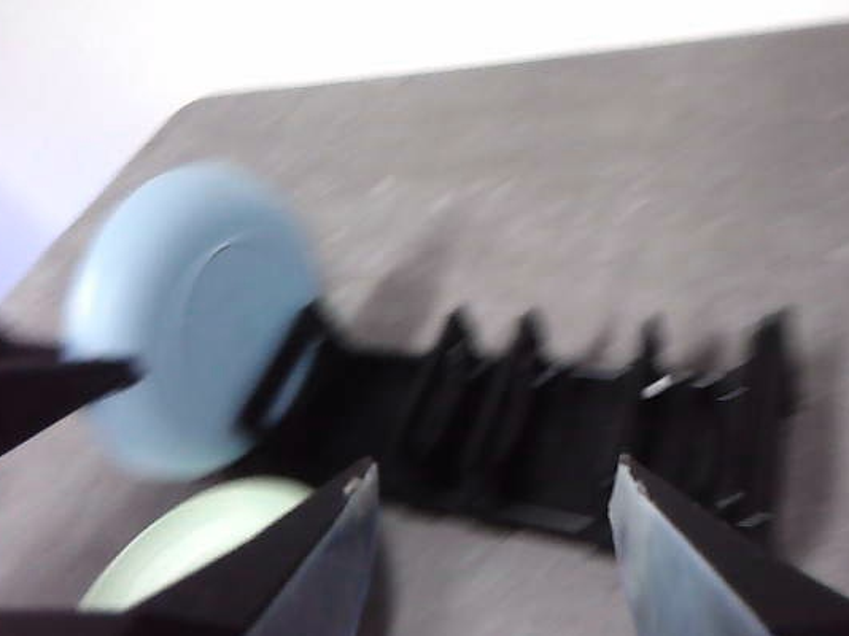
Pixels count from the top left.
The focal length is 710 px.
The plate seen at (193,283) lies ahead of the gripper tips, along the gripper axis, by 24 centimetres.
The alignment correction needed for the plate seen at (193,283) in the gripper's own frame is 16 centimetres left and 4 centimetres down.
